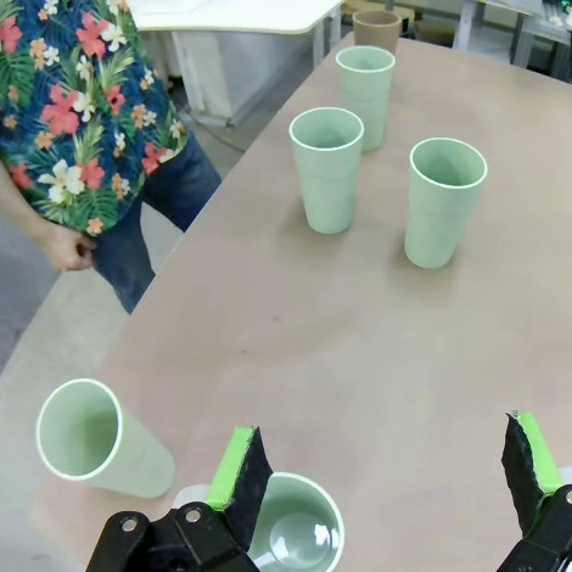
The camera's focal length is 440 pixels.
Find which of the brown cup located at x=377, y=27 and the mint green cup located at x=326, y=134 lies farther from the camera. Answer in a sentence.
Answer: The brown cup lies farther out.
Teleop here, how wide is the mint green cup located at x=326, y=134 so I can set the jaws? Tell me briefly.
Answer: The mint green cup located at x=326, y=134: about 7.1cm.
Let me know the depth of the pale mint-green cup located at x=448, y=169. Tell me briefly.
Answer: 52.2cm.
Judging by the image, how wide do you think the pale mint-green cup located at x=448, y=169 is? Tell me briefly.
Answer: 7.4cm
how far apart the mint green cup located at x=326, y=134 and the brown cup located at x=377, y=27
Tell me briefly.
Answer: Estimated: 30.4cm.
